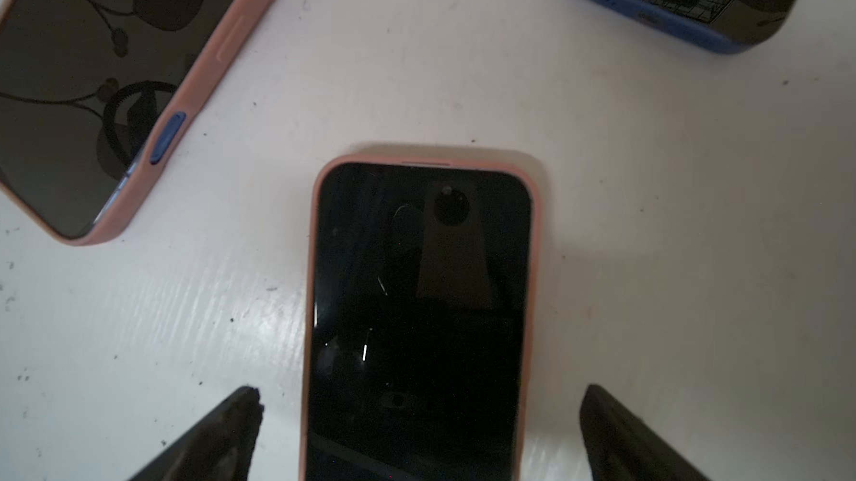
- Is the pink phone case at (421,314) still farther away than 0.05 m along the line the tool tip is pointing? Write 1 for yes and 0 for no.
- 0
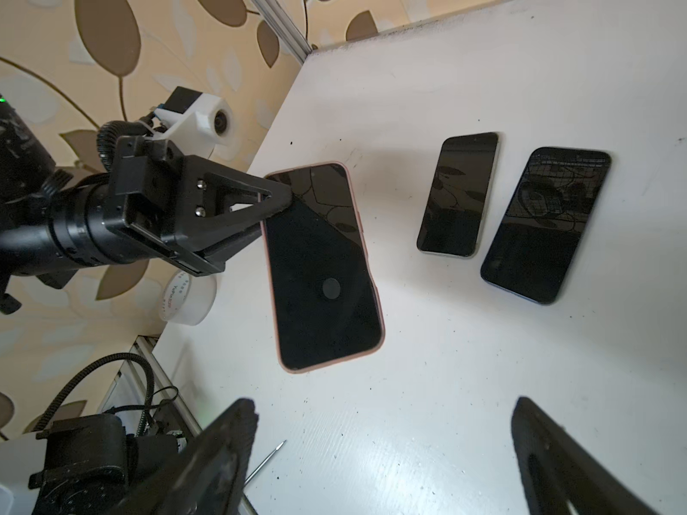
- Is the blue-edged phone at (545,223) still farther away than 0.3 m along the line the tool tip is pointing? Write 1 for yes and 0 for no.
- 0
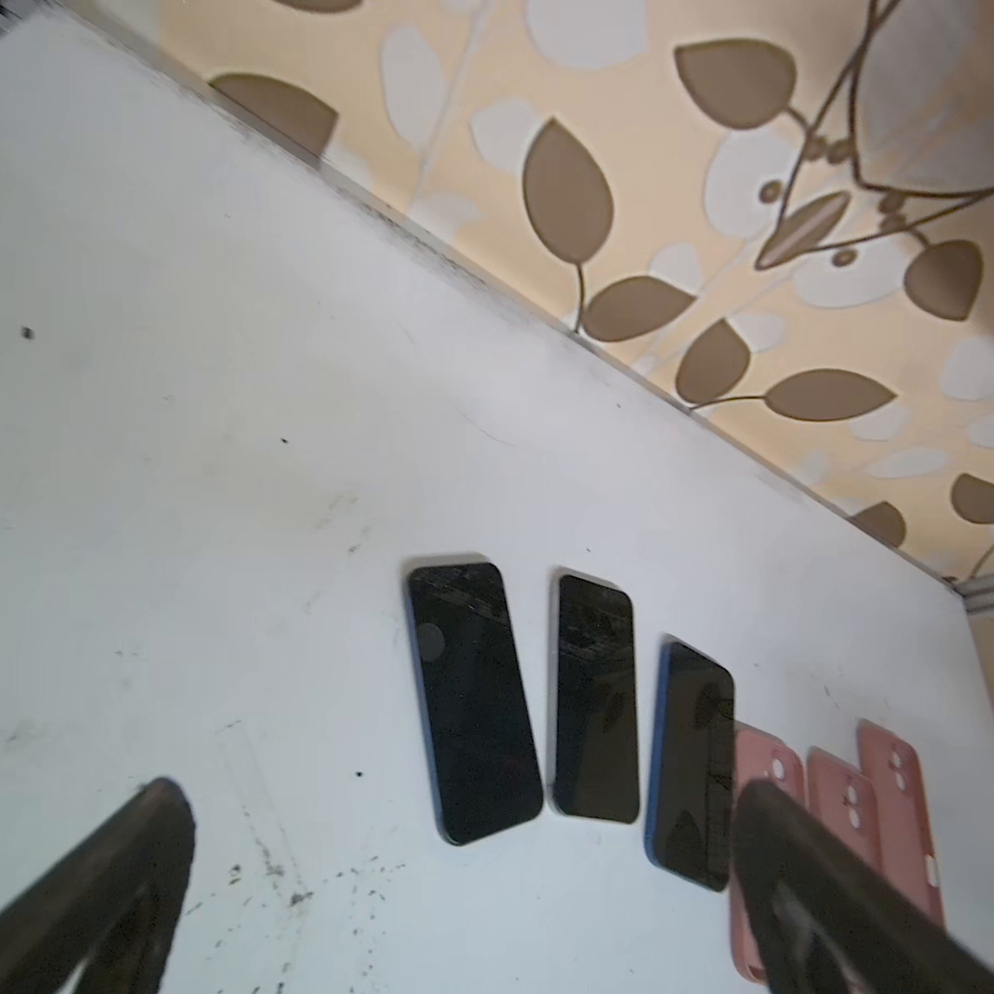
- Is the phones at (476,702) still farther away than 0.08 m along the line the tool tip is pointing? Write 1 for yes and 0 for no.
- 1
